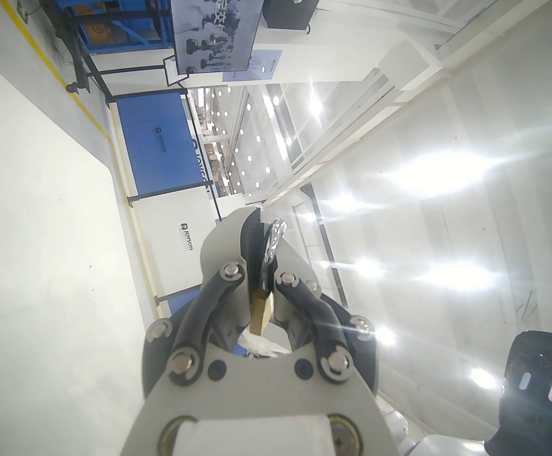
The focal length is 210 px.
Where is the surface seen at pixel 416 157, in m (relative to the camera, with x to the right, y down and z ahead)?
(4.133, -1.944, 5.560)

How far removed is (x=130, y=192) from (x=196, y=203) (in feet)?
3.005

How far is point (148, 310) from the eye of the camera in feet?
8.669

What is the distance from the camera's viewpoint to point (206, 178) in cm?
320.3

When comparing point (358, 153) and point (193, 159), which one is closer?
point (193, 159)

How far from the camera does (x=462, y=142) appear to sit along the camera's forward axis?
4741mm

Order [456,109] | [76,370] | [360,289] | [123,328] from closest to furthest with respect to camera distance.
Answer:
1. [76,370]
2. [123,328]
3. [456,109]
4. [360,289]

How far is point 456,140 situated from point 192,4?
626.6 centimetres

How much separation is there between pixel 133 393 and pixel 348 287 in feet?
27.136

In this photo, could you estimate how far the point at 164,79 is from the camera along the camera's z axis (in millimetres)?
2878

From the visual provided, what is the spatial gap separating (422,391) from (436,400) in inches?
16.62

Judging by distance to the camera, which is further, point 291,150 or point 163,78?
point 291,150

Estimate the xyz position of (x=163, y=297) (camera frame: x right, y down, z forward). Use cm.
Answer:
(-147.6, 97.5, 285.6)

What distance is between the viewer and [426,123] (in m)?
5.231

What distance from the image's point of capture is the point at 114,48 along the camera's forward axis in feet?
6.708

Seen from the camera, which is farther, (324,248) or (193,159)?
(324,248)

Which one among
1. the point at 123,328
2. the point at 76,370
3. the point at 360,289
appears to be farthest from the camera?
the point at 360,289

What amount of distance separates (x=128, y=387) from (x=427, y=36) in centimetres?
627.0

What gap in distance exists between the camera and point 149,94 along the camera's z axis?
2.956 m

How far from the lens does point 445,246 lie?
202.88 inches

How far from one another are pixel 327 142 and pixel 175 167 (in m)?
5.356

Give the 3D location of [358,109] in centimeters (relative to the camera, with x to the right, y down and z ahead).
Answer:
(258.0, -337.6, 577.8)

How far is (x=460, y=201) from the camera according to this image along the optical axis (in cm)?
502.9
